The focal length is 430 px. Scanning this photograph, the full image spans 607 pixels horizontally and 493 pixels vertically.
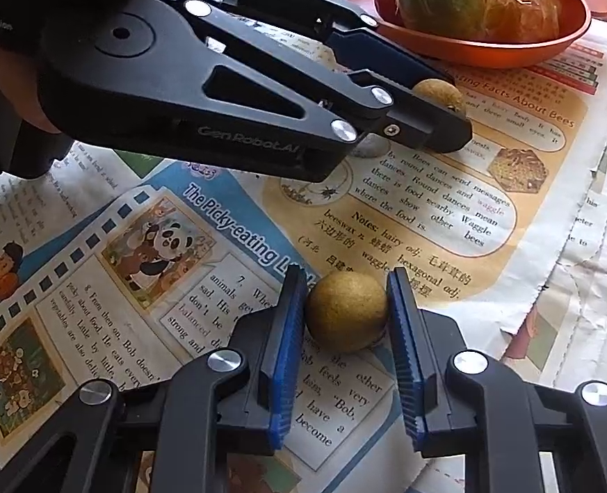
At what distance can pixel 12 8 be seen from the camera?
0.074 meters

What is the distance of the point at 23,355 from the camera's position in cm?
13.9

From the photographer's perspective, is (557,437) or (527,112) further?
(527,112)

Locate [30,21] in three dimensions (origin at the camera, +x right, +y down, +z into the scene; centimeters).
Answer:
(-6.9, -5.1, 7.8)

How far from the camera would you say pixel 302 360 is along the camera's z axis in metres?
0.127

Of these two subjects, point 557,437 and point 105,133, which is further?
point 105,133

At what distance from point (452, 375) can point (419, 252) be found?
0.214 ft

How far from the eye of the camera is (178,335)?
138 millimetres

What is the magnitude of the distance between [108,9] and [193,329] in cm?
10.0

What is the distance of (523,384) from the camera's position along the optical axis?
72 mm

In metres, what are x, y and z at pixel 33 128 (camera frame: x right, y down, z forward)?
(-0.117, -0.044, 0.151)

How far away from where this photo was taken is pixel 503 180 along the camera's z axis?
0.486 feet

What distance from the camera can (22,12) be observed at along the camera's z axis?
7.5 cm

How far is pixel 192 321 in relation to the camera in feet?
0.458

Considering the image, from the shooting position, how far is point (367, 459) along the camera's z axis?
0.349 ft

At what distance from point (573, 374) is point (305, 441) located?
0.081 meters

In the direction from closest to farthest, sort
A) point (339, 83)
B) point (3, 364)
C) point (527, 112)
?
point (339, 83) → point (3, 364) → point (527, 112)

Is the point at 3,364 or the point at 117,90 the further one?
the point at 3,364

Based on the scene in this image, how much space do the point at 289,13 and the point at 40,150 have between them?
0.126 meters

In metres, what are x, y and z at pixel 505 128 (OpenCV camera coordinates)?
(0.086, -0.048, 0.161)

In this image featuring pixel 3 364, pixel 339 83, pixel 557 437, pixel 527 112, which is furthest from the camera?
pixel 527 112

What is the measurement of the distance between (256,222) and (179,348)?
54mm

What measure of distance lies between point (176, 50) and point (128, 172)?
0.347 ft
